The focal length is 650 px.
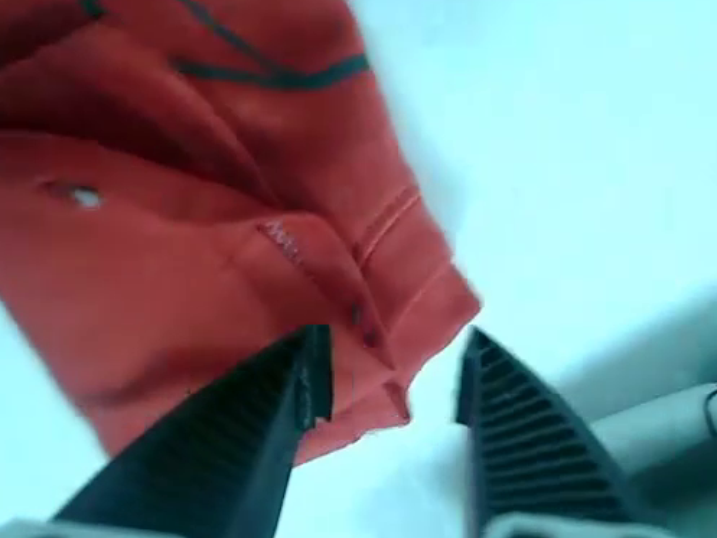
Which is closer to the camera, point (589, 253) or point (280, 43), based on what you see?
point (280, 43)

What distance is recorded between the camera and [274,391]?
113 millimetres

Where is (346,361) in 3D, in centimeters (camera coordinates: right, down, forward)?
(-0.3, 2.4, 17.1)

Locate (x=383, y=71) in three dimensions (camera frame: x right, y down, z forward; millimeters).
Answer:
(7, -53, 173)

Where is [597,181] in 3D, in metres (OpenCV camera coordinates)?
(0.070, -0.026, 0.188)

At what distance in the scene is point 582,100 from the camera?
180 mm

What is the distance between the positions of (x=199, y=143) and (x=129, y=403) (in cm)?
7.4

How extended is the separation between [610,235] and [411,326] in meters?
0.074

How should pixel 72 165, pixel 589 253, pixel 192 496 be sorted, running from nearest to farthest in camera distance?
1. pixel 192 496
2. pixel 72 165
3. pixel 589 253

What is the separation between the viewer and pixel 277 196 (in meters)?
0.162

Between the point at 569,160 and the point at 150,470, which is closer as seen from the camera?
the point at 150,470

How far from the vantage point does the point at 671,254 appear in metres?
0.198

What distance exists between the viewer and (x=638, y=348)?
0.209 meters

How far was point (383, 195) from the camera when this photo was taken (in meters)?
0.155

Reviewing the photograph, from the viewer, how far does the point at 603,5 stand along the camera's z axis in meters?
0.172

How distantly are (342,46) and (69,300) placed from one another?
9.5cm

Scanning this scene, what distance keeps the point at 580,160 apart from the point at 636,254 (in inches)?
1.41

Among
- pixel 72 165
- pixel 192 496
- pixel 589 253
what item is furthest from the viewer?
pixel 589 253

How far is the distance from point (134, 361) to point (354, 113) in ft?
0.290

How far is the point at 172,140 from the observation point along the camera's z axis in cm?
16.3

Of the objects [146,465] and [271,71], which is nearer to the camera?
[146,465]

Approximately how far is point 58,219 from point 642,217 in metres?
0.162

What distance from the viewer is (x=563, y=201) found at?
0.622 feet
